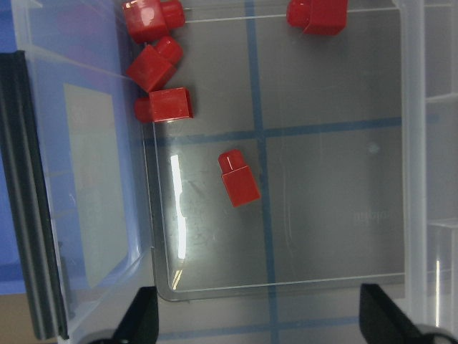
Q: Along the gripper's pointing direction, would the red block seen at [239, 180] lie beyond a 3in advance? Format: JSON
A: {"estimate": true}
